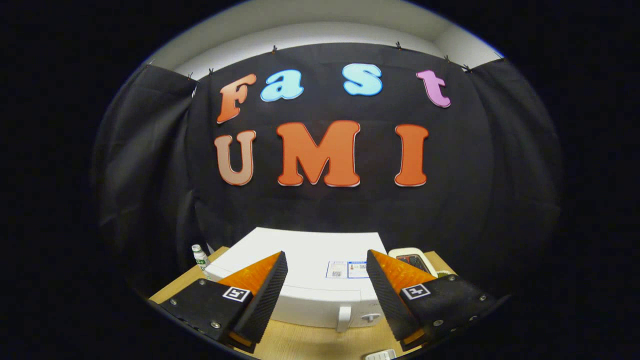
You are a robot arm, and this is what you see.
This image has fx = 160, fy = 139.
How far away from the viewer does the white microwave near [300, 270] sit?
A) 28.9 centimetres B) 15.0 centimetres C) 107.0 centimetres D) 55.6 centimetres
A) 28.9 centimetres
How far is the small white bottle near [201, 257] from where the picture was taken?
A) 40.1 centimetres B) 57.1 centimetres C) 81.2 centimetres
A) 40.1 centimetres
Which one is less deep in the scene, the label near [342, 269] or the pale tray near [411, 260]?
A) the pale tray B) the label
B) the label
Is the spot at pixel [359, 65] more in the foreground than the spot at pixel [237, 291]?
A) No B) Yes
A) No
